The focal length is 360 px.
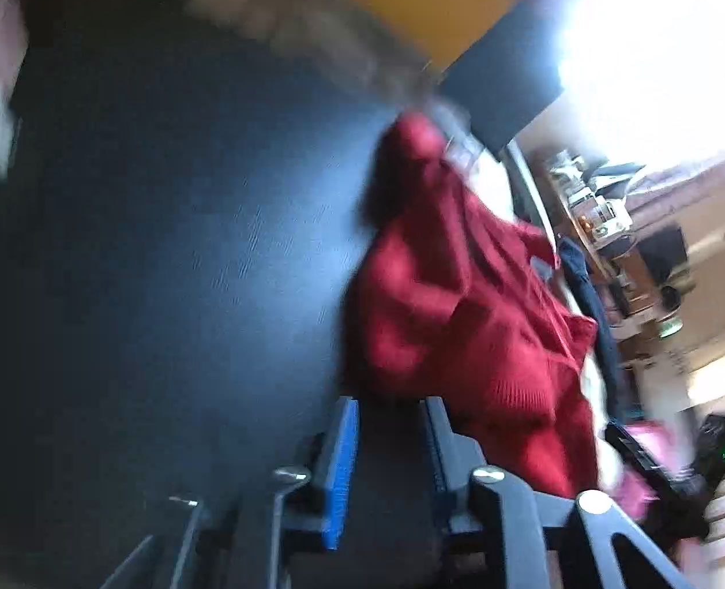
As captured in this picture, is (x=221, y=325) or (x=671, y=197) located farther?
(x=671, y=197)

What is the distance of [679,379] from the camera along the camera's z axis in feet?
6.385

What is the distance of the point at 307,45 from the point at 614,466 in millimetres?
958

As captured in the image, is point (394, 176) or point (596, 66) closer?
point (394, 176)

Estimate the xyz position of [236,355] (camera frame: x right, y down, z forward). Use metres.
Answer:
(-0.069, 0.032, 0.184)

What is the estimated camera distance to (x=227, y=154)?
0.245 m

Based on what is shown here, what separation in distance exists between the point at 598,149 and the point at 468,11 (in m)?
1.075

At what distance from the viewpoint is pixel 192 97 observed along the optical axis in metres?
0.247

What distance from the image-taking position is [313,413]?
19.6cm

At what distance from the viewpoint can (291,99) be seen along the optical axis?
1.105 feet

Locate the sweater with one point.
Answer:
(470, 325)

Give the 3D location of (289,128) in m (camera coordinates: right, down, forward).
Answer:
(-0.071, -0.157, 0.309)

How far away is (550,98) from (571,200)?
1.736 feet

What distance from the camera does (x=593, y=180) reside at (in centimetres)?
143.3

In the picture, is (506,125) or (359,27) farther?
(506,125)

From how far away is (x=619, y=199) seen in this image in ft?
4.574

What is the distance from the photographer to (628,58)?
2.945 ft

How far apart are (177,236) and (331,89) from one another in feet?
1.065
